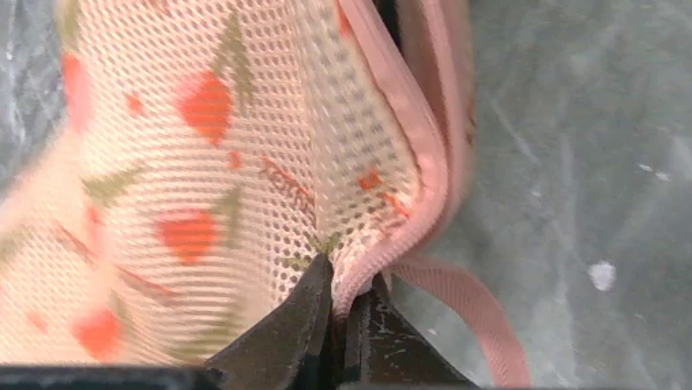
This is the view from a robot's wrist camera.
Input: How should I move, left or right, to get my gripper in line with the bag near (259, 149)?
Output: Left
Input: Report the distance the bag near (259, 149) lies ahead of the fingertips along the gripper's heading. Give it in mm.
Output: 31 millimeters
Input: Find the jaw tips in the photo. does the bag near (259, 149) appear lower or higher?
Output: Higher
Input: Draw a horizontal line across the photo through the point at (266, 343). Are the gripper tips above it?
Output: Yes
